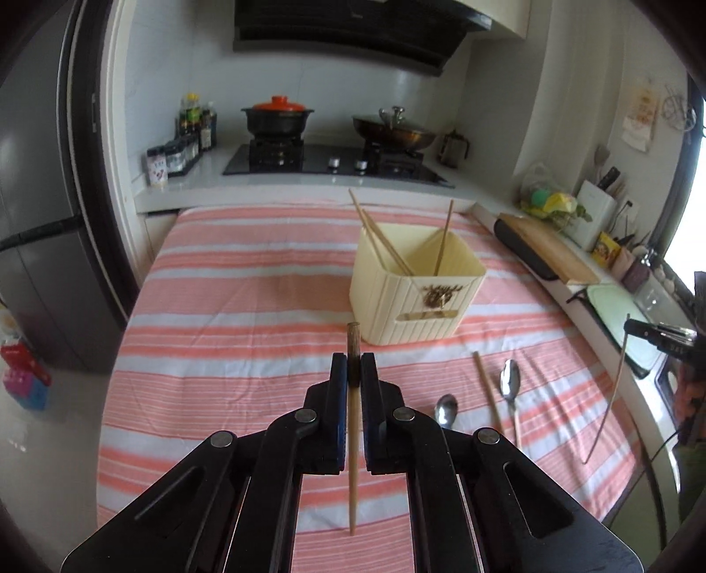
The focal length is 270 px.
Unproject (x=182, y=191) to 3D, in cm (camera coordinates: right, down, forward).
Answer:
(-43.1, -25.7, 56.8)

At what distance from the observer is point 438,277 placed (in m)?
0.31

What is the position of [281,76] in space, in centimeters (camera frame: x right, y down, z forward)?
(-28.9, -89.8, 84.8)

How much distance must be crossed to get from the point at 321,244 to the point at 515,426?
479 millimetres

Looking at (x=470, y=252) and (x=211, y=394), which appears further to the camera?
(x=470, y=252)

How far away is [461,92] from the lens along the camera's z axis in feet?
3.33

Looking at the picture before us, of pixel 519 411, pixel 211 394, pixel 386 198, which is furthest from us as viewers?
pixel 386 198

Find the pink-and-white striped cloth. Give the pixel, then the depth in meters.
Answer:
(247, 308), 0.388 meters

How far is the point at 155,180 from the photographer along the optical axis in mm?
565

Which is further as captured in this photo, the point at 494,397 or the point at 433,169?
the point at 433,169

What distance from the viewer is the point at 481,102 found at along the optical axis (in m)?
0.92

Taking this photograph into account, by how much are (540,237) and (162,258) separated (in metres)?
0.95

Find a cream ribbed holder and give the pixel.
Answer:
[414, 300]

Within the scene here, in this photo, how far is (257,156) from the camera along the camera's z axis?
76.5cm

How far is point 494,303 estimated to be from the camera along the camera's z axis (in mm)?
490

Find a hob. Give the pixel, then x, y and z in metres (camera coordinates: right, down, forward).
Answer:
(331, 165), at (-0.058, -0.384, 0.765)

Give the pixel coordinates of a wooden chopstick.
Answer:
(353,462)

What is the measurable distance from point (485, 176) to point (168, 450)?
1.30 meters

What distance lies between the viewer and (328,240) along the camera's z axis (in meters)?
0.56

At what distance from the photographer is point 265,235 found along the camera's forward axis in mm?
547

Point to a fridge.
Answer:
(39, 229)

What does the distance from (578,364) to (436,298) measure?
38.3 centimetres
